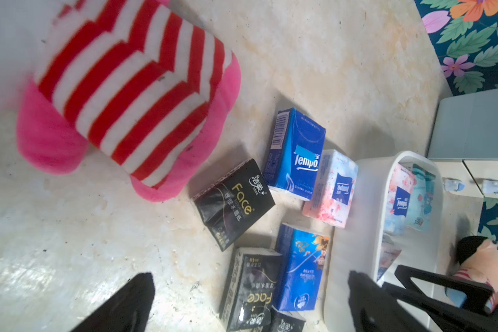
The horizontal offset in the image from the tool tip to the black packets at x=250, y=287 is 0.2 inches left.
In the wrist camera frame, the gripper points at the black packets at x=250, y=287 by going down.
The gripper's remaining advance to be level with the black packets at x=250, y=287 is 2.2 inches.
